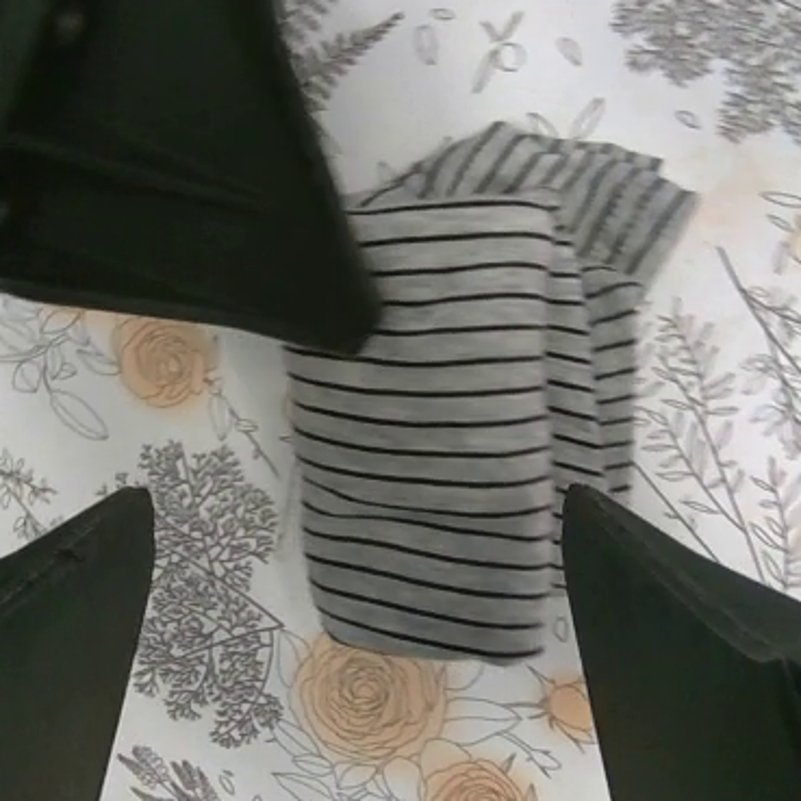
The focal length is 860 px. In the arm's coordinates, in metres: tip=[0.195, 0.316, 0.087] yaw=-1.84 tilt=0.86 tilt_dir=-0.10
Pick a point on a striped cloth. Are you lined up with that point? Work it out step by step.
Striped cloth: at (443, 441)
Spot straight below the gripper: (384, 488)
Gap right in the image ≈ 0.013 m
Gap up in the image ≈ 0.011 m
Image right, in the arm's axes = (cos(yaw), sin(yaw)) = (cos(-1.84), sin(-1.84)) = (-0.266, -0.964)
Image up, in the arm's axes = (-sin(yaw), cos(yaw)) = (0.964, -0.266)
Move = gap right · image right + gap up · image up = 0.013 · (-0.266, -0.964) + 0.011 · (0.964, -0.266) = (0.007, -0.015) m
New position = tip + move = (0.195, 0.316) + (0.007, -0.015) = (0.202, 0.301) m
Distance to move = √(0.007² + (-0.015)²) = 0.017 m
Lined up (within 0.02 m)? 0.017 < 0.02, so yes
